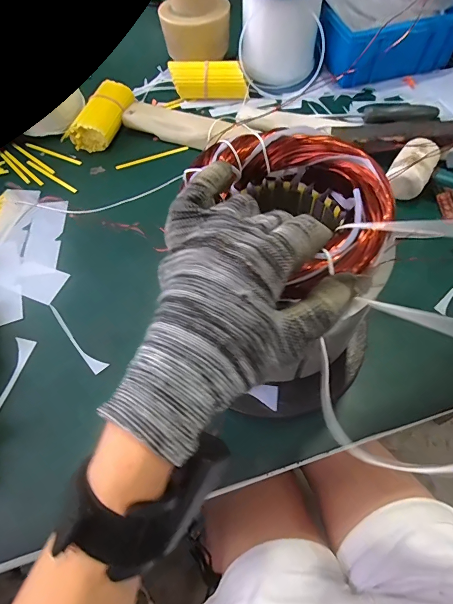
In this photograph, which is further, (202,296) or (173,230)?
(173,230)

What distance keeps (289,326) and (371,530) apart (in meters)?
0.388

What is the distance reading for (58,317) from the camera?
40.4cm

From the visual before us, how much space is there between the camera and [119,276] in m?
0.439

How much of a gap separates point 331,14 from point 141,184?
0.380 metres

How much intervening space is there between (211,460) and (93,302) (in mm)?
267

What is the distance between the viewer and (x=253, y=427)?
1.100 ft

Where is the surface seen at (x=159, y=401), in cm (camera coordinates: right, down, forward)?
(-3.0, 4.5, 16.6)

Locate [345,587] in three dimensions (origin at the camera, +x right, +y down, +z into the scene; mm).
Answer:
(136, 327, 420)

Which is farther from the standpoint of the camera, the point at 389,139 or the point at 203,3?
the point at 203,3

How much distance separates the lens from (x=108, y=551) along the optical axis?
160mm

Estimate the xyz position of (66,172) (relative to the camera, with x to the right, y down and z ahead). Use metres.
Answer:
(-0.229, -0.185, 0.525)

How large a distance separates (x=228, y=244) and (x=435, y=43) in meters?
0.626

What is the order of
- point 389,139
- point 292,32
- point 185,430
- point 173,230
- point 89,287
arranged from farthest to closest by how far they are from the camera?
point 292,32
point 389,139
point 89,287
point 173,230
point 185,430

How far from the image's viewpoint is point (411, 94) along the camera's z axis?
0.569m

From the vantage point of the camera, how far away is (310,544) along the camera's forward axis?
18.13 inches

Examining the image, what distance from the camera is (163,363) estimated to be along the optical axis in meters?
0.172

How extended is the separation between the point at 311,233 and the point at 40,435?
1.041 ft

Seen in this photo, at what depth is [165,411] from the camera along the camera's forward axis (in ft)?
0.541

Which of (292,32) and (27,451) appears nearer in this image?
(27,451)

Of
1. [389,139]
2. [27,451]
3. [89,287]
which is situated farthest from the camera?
[389,139]

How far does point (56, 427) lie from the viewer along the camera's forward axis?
35.4cm

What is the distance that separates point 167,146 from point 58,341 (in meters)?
0.322
